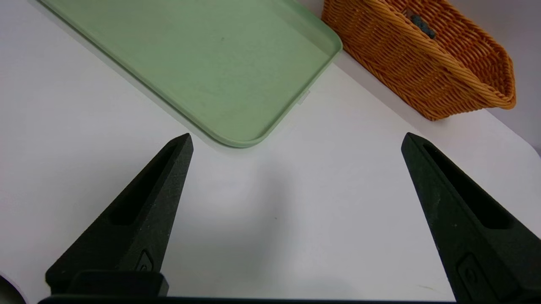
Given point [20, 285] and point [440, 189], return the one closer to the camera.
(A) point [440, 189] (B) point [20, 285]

(A) point [440, 189]

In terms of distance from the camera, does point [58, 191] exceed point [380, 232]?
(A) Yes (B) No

(B) No

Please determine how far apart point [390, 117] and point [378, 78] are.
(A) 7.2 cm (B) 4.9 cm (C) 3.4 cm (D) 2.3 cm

(A) 7.2 cm

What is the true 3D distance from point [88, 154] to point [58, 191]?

3.0 cm

